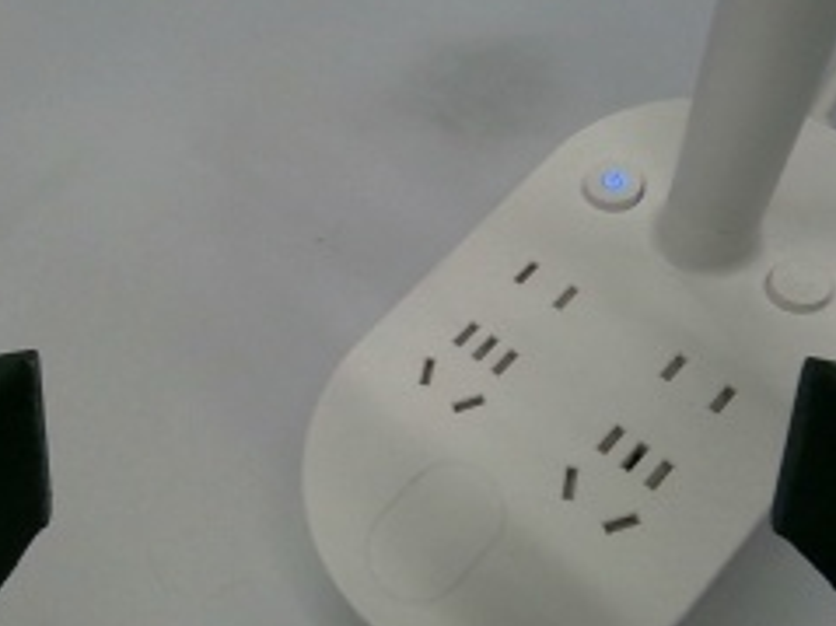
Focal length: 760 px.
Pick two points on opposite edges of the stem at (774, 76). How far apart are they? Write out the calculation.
Actual size ≈ 2.3 cm
Endpoints: (708, 49), (817, 95)
Size in the image = sqrt((817 - 708)^2 + (95 - 49)^2) = 118 px
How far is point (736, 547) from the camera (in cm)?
15.9
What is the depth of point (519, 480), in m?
0.175
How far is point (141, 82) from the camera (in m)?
0.323
